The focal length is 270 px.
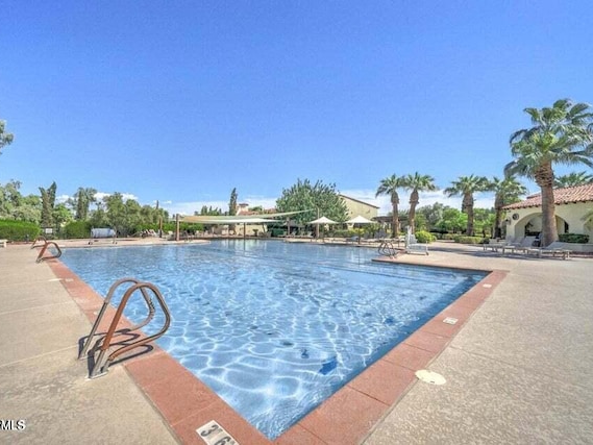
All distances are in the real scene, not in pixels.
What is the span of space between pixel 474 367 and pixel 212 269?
9.61m

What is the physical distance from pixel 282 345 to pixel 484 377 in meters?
2.65

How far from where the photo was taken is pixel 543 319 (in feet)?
14.1

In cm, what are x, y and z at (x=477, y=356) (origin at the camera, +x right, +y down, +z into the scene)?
(189, 141, 293)

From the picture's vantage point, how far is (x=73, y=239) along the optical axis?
2383cm

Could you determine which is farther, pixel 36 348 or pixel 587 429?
pixel 36 348

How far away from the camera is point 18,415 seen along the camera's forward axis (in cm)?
180

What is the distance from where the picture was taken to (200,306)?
610 centimetres

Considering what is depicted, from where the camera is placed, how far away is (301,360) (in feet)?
12.5

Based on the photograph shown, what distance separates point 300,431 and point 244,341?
281 cm

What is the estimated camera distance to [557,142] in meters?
15.4

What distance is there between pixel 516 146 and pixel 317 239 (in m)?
15.7

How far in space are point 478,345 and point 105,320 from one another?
15.8 ft

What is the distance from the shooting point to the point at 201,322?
5.16 metres

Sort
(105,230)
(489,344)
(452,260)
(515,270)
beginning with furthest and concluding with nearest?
(105,230) → (452,260) → (515,270) → (489,344)

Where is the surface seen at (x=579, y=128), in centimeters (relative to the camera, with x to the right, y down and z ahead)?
(1555, -516, 1569)

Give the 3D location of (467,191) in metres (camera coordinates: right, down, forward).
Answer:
(18.09, -3.32, 29.76)

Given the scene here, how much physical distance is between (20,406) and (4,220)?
28.7m

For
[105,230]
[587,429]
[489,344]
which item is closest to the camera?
[587,429]

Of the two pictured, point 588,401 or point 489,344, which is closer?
point 588,401

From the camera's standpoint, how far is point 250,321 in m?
5.30

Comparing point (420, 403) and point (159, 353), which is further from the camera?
point (159, 353)

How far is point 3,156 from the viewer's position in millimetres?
22788
